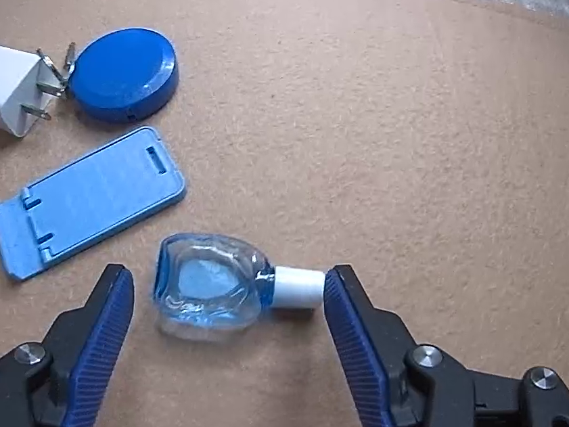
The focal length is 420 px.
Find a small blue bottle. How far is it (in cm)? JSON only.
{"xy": [216, 283], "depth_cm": 13.2}
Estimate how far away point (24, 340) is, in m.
0.135
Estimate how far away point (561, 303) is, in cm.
12.8
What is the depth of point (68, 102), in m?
0.189
